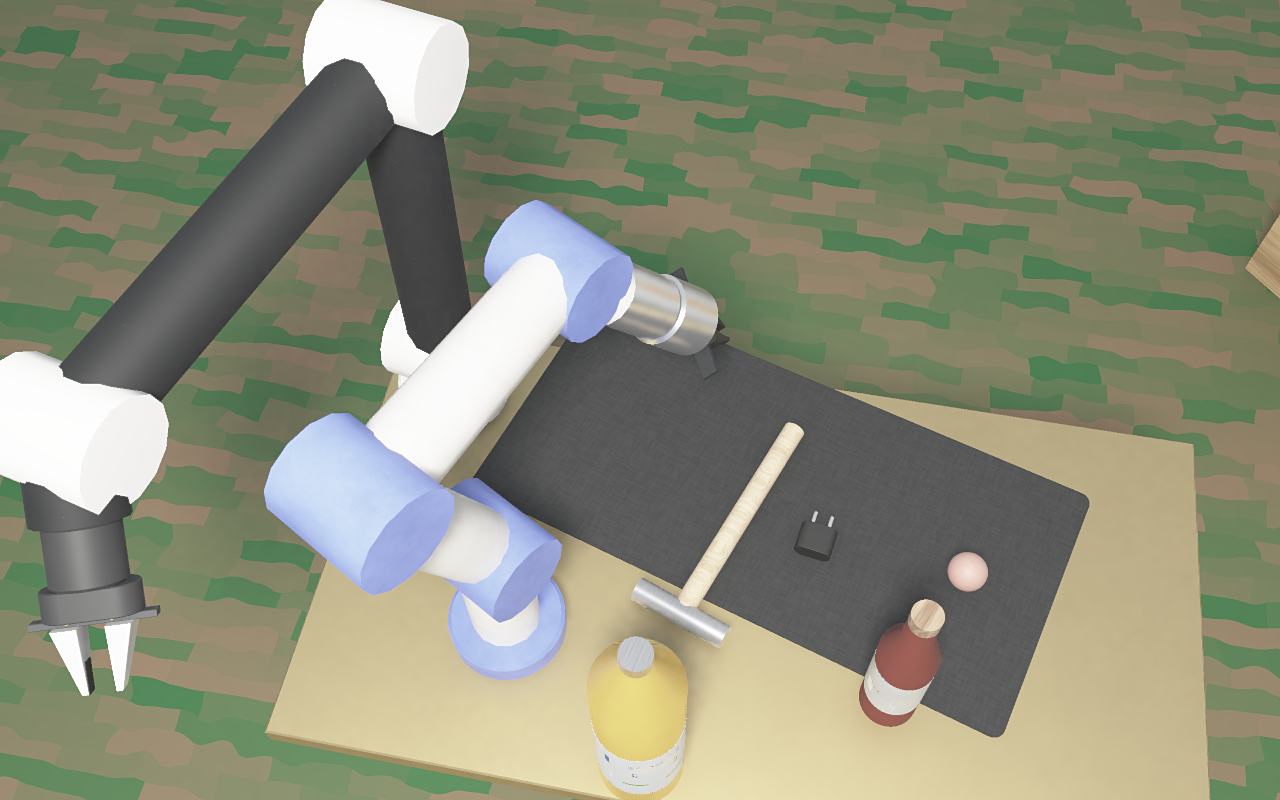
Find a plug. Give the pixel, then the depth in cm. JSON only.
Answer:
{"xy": [816, 539], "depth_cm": 136.7}

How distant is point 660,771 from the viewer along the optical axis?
3.784ft

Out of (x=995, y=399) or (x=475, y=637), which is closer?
(x=475, y=637)

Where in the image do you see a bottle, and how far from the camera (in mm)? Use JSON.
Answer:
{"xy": [638, 718], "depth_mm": 1033}

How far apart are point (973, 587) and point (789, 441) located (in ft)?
0.86

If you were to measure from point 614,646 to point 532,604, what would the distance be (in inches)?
8.10

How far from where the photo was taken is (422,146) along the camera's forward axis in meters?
1.13

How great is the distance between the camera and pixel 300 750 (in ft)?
6.76

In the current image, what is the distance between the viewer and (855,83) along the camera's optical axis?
286.2cm

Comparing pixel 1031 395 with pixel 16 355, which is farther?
pixel 1031 395

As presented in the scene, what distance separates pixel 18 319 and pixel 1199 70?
2674mm

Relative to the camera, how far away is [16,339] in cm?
251.2

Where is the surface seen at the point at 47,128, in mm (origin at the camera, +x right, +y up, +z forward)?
(-1359, 623, 2823)

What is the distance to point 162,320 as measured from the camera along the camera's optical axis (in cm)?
96.1

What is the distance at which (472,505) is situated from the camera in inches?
42.07

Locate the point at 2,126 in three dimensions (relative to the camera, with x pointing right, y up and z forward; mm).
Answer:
(-1465, 628, 2829)

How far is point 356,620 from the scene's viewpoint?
1.35 meters

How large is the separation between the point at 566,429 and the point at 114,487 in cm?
61.1

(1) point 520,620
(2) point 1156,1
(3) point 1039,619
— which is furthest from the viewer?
(2) point 1156,1
